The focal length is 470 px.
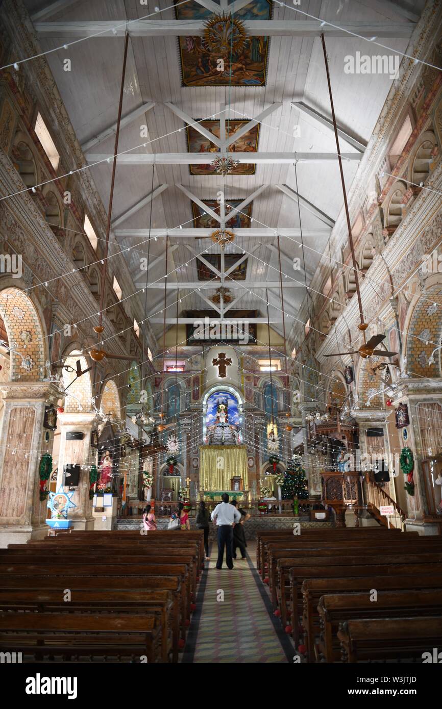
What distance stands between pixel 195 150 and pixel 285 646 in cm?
1560

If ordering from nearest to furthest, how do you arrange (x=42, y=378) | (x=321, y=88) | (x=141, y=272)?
(x=42, y=378) → (x=321, y=88) → (x=141, y=272)

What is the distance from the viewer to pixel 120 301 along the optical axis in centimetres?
1638

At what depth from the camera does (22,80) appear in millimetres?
9094

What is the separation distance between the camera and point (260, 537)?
367 inches

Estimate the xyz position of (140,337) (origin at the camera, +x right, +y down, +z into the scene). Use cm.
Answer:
(-396, -84, 2319)

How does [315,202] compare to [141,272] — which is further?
[141,272]

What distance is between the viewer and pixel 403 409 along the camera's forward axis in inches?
430

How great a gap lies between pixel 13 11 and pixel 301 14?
7.07 m

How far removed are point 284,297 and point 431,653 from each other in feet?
75.4

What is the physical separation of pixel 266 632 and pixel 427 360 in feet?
25.3

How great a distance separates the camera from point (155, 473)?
25844 millimetres

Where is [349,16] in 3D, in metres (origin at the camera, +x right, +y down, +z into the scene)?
(2.93, -7.72, 10.74)

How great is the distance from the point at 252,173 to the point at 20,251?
10749 millimetres

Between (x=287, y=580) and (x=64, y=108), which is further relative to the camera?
(x=64, y=108)

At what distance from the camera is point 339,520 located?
48.4 ft

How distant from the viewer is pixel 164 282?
71.5 ft

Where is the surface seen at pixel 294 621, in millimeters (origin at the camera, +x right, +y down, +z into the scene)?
(718, 2618, 4609)

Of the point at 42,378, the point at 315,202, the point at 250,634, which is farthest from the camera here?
the point at 315,202

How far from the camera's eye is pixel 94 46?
419 inches

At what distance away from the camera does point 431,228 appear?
367 inches

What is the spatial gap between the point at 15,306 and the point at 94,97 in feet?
18.9

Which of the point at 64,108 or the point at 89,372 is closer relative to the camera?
the point at 64,108
